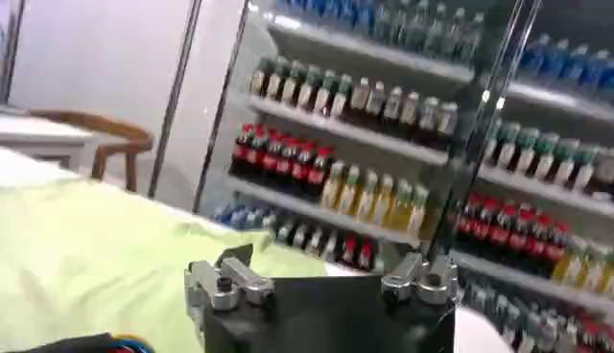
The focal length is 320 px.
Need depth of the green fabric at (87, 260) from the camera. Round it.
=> Somewhere near 0.4 metres.
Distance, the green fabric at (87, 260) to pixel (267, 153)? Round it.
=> About 1.0 metres, straight-line.
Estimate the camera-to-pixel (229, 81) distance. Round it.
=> Roughly 1.2 metres.
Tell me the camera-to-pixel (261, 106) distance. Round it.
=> 1.4 metres from the camera.
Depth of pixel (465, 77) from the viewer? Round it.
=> 1.2 metres or so.
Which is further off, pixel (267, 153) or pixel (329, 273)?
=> Pixel (267, 153) is farther.
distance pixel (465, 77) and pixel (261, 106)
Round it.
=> Estimated: 0.8 metres.
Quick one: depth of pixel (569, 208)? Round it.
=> About 1.5 metres.
